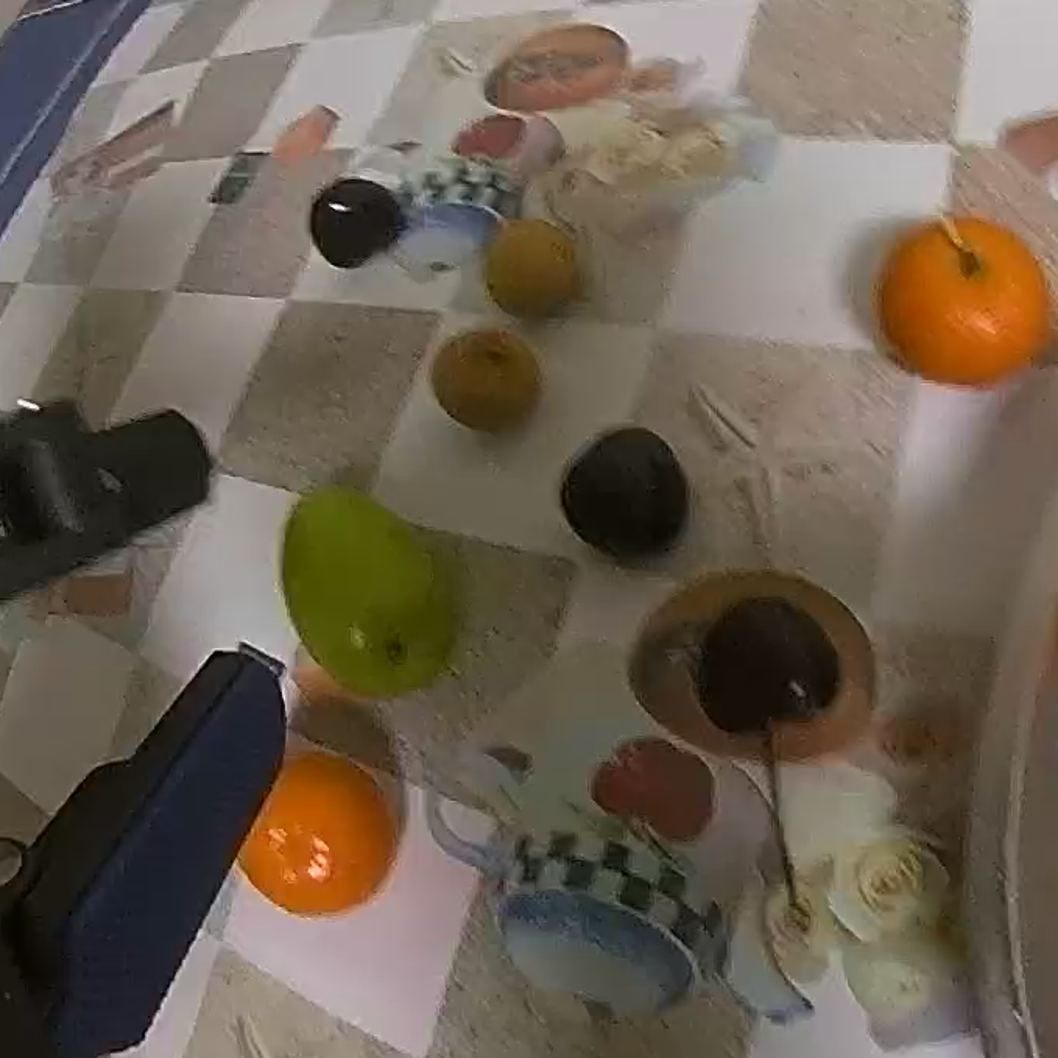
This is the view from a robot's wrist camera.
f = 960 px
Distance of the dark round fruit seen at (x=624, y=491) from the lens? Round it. ~20 cm
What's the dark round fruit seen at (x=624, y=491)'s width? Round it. ~3 cm
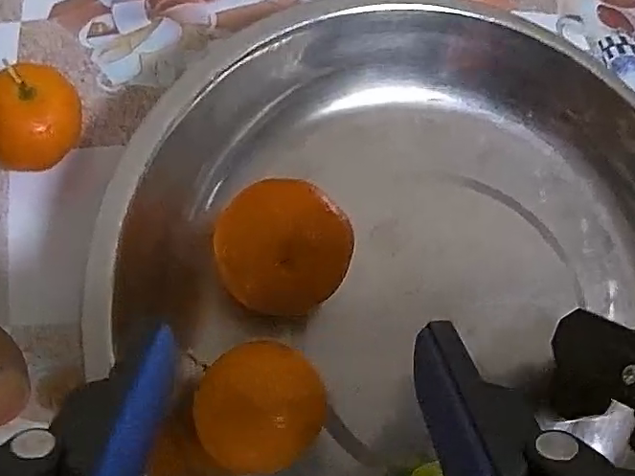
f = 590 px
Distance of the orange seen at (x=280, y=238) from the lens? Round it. ~16 cm
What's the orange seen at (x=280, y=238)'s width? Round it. ~4 cm
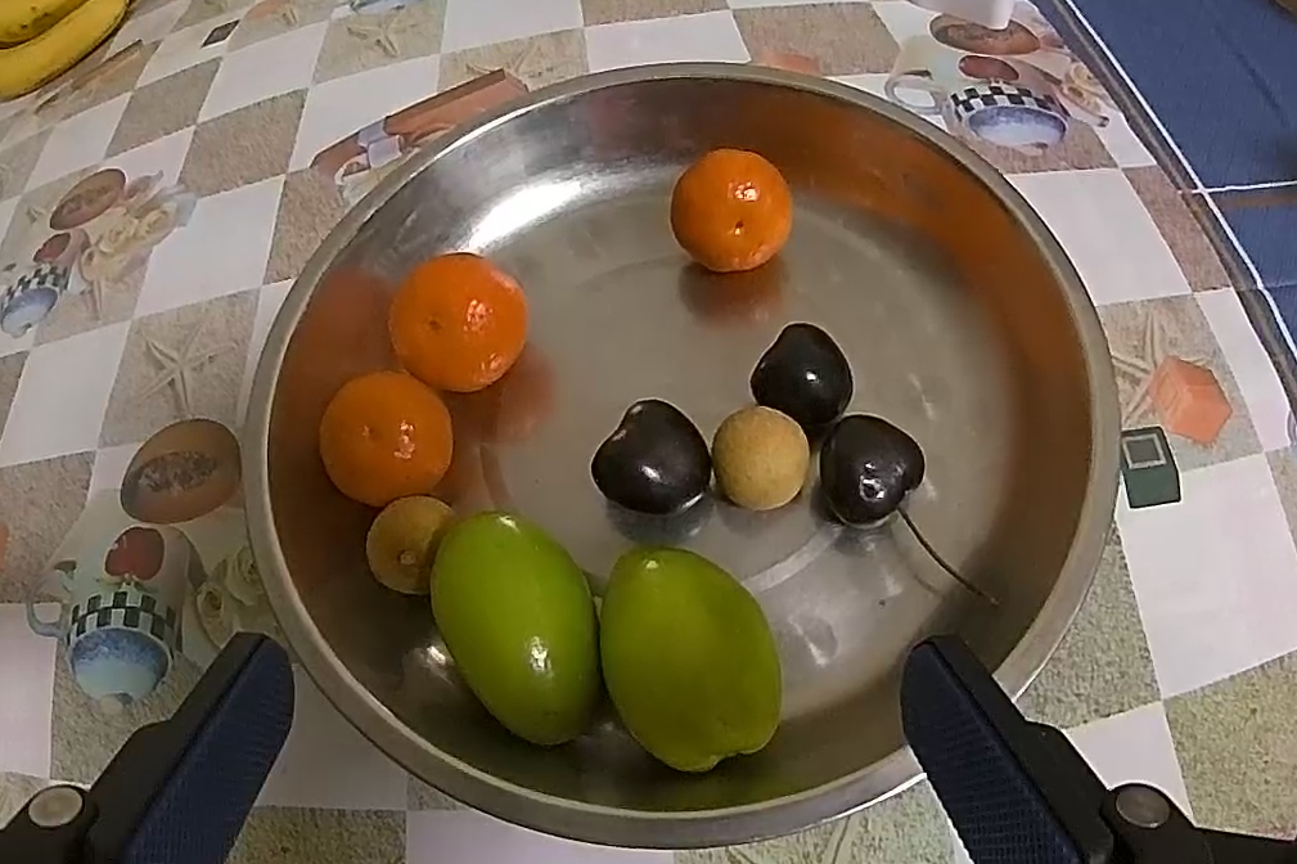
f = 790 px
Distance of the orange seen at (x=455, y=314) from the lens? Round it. ~21 cm
